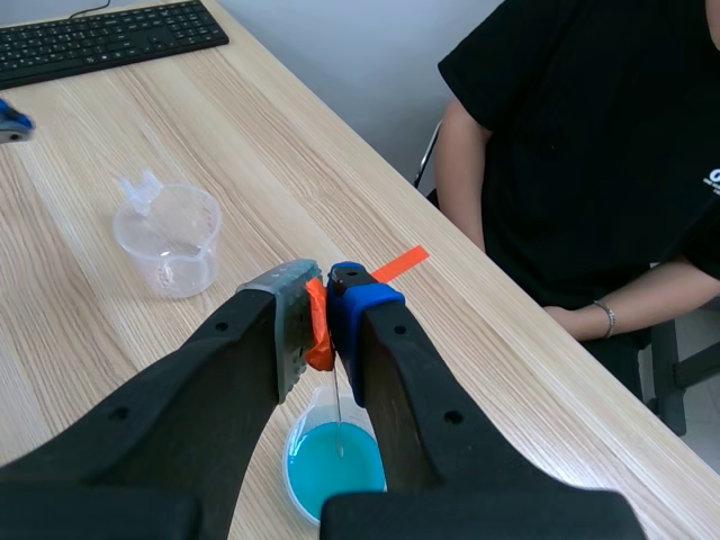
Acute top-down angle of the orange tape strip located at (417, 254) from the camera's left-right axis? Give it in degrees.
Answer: ~38°.
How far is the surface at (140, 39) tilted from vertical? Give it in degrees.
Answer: ~85°.
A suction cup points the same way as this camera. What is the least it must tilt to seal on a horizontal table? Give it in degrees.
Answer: ~35°.
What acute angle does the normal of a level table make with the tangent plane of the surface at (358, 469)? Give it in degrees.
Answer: ~75°.
